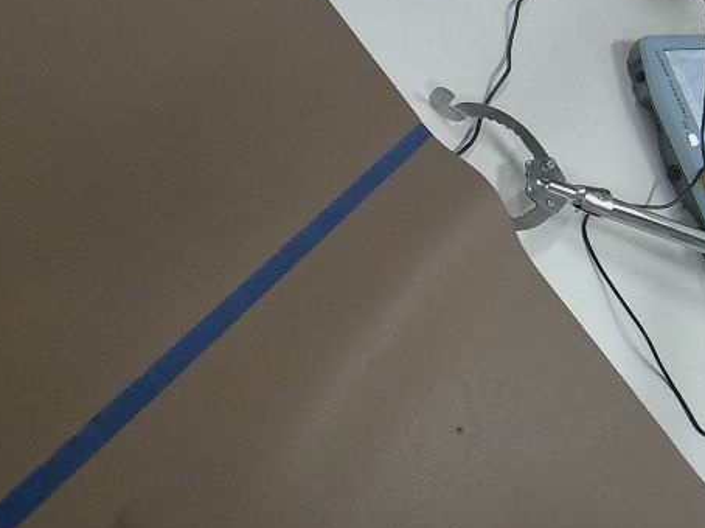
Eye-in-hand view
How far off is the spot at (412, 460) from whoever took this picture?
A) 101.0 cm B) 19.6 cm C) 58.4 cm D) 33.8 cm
D
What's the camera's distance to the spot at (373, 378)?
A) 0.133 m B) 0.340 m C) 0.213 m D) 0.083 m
B
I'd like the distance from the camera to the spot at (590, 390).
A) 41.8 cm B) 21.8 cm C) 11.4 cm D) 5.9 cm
A
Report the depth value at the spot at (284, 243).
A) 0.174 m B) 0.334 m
B
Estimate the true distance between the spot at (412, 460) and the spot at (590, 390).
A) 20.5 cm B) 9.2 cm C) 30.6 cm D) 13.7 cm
D
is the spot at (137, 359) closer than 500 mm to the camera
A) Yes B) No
A
